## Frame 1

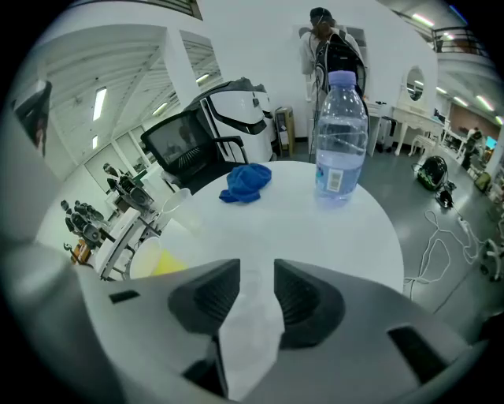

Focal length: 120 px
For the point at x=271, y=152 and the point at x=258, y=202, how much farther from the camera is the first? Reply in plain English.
Approximately 1054 millimeters.
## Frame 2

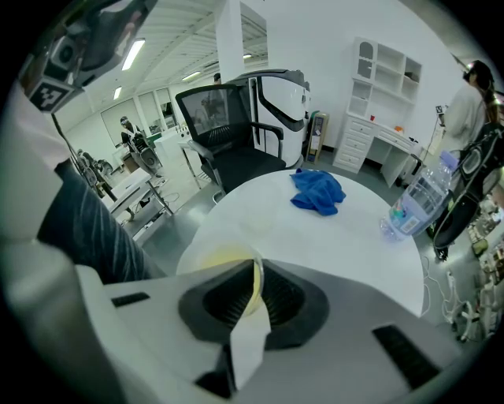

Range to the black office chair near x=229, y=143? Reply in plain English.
The depth is 894 millimeters.
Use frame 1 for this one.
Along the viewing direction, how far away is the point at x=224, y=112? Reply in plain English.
The camera is 802 millimeters from the point at x=224, y=112.
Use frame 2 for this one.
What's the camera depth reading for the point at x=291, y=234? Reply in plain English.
The depth is 202 millimeters.
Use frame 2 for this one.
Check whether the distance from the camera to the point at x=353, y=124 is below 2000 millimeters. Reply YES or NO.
YES
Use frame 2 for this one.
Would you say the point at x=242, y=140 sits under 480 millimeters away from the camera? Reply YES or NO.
NO
